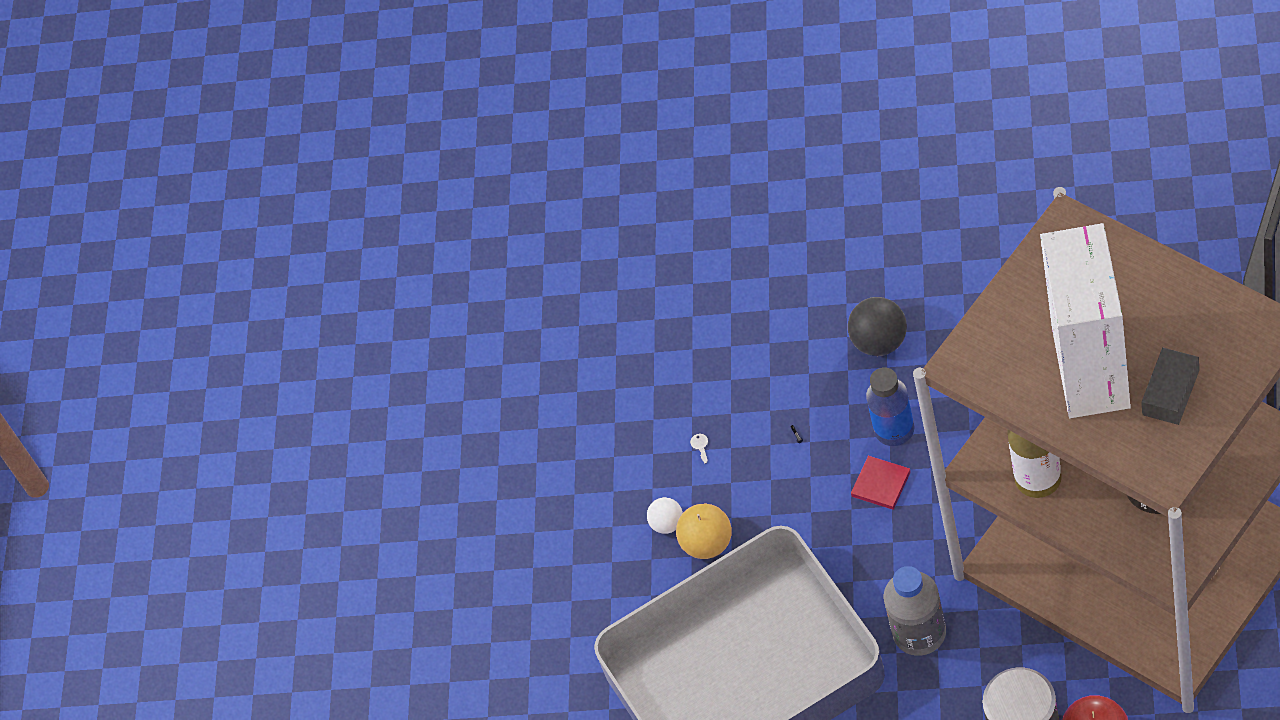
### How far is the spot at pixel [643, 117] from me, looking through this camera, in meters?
3.79 metres.

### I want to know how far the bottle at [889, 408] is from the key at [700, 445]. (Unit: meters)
0.23 metres.

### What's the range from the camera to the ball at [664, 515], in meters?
3.46 metres.

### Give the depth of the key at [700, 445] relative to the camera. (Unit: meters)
3.54 metres.

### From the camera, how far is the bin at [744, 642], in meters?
3.41 metres.

